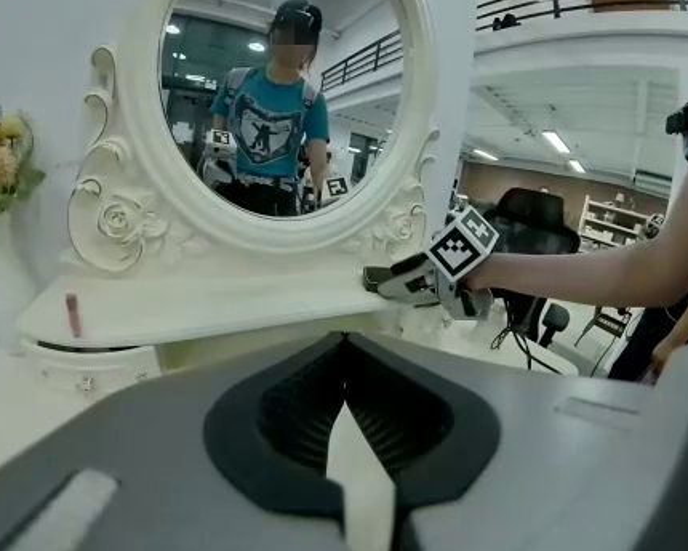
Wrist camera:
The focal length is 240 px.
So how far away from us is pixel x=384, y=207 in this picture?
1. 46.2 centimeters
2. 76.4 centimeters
1.
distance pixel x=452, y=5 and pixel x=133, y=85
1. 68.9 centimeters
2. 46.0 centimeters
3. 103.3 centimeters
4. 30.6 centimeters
1.
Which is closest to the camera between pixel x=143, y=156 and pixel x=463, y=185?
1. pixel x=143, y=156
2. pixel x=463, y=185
1.
